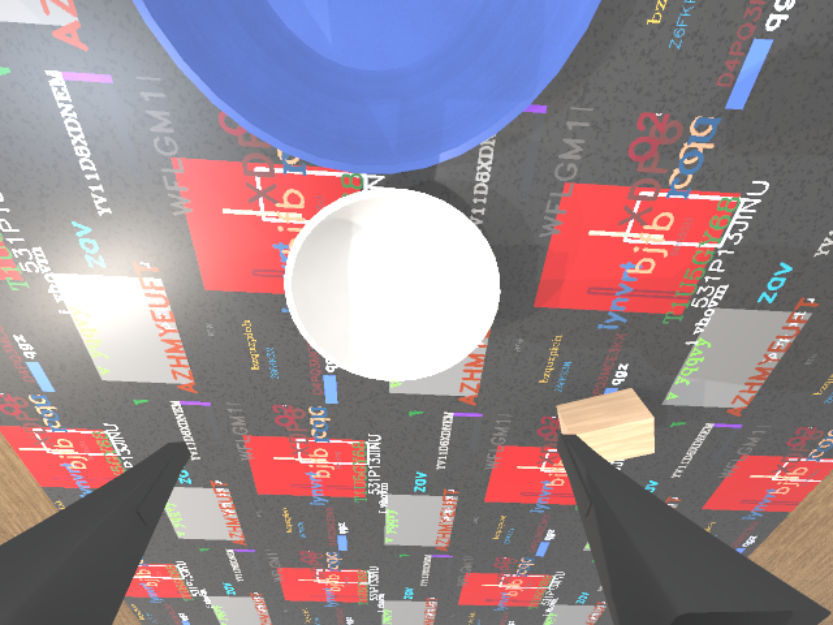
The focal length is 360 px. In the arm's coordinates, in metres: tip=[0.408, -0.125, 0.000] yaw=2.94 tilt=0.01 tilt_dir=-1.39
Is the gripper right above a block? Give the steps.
Block: at (611, 425)
Where the gripper would land: (392, 284)
Offset right in the image ≈ 0.122 m
Offset up in the image ≈ -0.083 m
Image right, in the arm's axes = (cos(yaw), sin(yaw)) = (cos(2.94), sin(2.94)) = (-0.980, 0.200)
Image up, in the arm's axes = (-sin(yaw), cos(yaw)) = (-0.200, -0.980)
Move = offset right × image right + offset up × image up = 0.122 × (-0.980, 0.200) + (-0.083) × (-0.200, -0.980) = (-0.103, 0.106) m
New position = tip + move = (0.408, -0.125) + (-0.103, 0.106) = (0.305, -0.019) m
Length of the move = √((-0.103)² + 0.106²) = 0.148 m
Lined up (within 0.02 m)? 0.148 ≥ 0.02, so no
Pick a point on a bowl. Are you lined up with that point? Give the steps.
Bowl: at (392, 284)
Where the gripper would land: (392, 284)
Offset right in the image ≈ 0.000 m
Offset up in the image ≈ 0.000 m
Image right, in the arm's axes = (cos(yaw), sin(yaw)) = (cos(2.94), sin(2.94)) = (-0.980, 0.200)
Image up, in the arm's axes = (-sin(yaw), cos(yaw)) = (-0.200, -0.980)
Move = offset right × image right + offset up × image up = 0.000 × (-0.980, 0.200) + 0.000 × (-0.200, -0.980) = (0.000, 0.000) m
New position = tip + move = (0.408, -0.125) + (0.000, 0.000) = (0.408, -0.125) m
Length of the move = √(0.000² + 0.000²) = 0.000 m
Lined up (within 0.02 m)? 0.000 < 0.02, so yes
